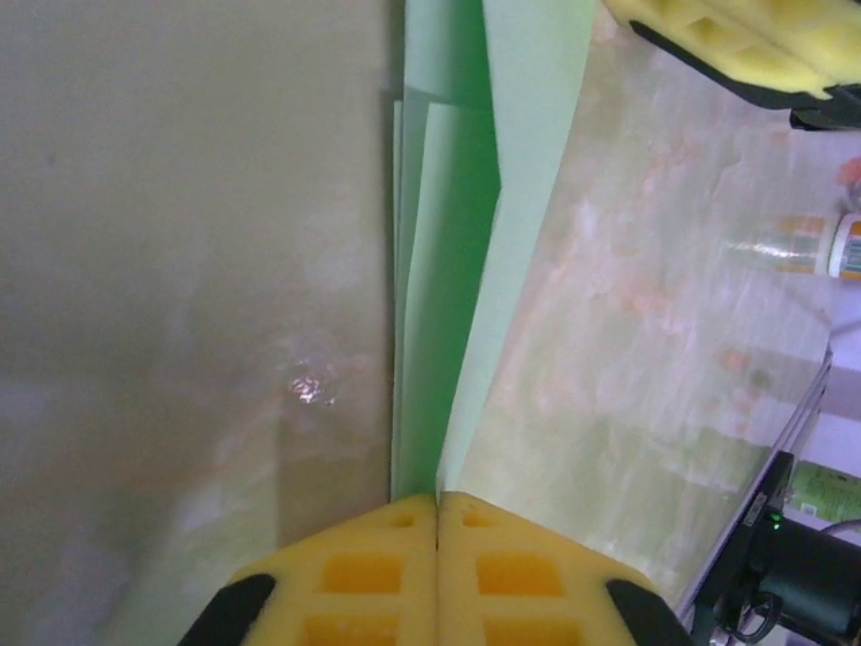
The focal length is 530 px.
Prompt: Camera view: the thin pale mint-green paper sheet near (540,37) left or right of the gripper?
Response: Right, as far as I can tell.

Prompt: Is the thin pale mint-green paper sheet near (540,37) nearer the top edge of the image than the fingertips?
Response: Yes.

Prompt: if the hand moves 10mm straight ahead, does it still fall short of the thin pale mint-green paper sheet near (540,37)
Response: Yes

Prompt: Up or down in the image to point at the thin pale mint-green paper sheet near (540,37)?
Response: Looks like up.

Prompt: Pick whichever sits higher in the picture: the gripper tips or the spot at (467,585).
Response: The gripper tips are higher in the picture.

